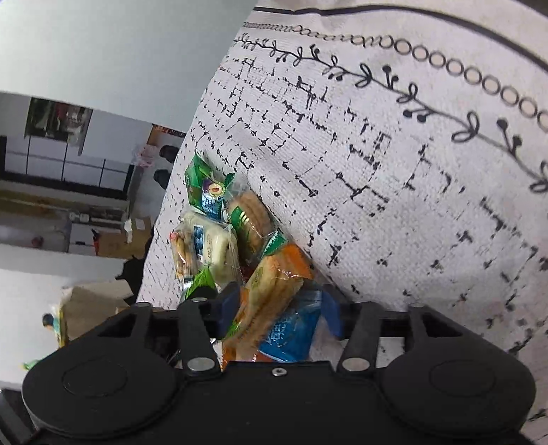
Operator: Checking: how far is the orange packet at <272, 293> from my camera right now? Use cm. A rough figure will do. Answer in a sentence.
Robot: The camera is separated from the orange packet at <272, 293> by 16cm.
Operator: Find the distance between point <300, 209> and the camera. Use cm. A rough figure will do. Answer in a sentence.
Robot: The range from the camera to point <300, 209> is 17cm.
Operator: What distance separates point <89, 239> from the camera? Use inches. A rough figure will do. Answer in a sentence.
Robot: From where the picture was taken, point <89, 239> is about 93in away.
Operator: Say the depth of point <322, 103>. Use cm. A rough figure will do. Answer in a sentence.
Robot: Point <322, 103> sits 18cm from the camera.
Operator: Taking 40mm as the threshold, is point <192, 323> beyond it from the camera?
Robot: yes
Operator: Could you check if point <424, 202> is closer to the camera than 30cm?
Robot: yes
